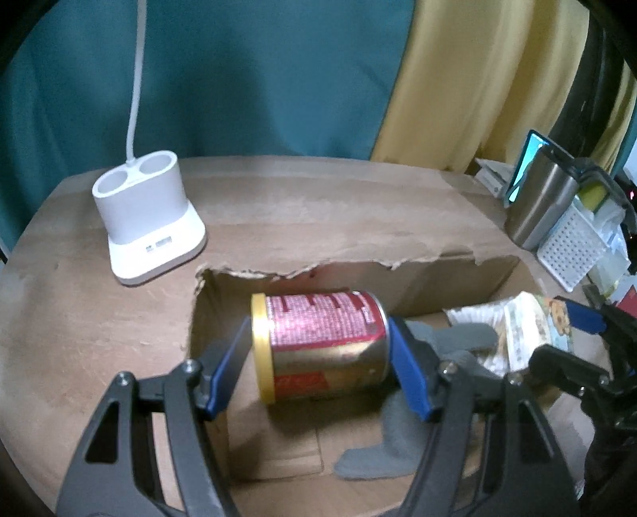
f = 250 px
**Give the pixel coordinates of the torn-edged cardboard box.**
(418, 271)

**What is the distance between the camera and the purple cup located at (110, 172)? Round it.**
I can't spot any purple cup.

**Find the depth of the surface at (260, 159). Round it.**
About 34 cm.

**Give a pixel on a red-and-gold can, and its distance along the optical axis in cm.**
(323, 342), 10 cm

